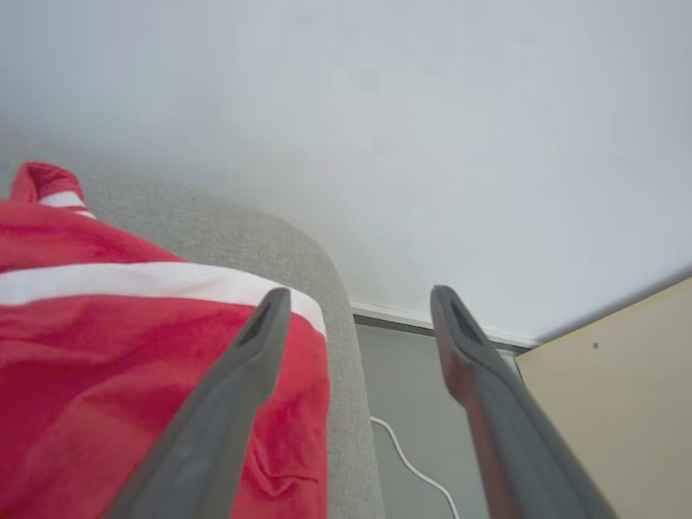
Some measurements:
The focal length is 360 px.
1. Depth of pixel column 527, row 447 from the viewer?
[A] 2.7 cm
[B] 5.8 cm
[C] 1.2 cm
[D] 12.4 cm
B
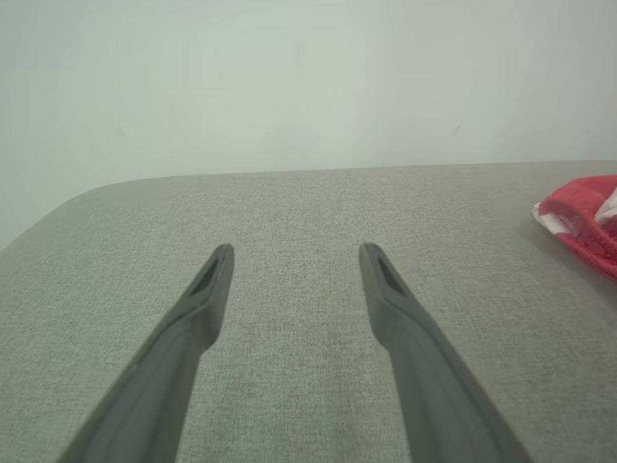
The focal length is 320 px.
2. Depth of pixel column 545, row 202 from the viewer?
[A] 24.6 cm
[B] 12.4 cm
[C] 48.6 cm
A
